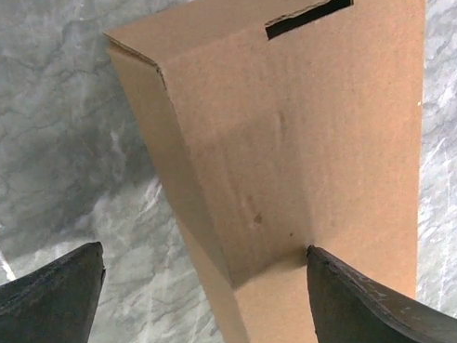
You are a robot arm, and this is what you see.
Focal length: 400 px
Input: How far ahead, along the approach direction, is the box seen at (271, 72) from the gripper fingers?
Output: 1.6 cm
Input: gripper to the box seen at (271, 72): go left or go right?
A: right B: left
Output: A
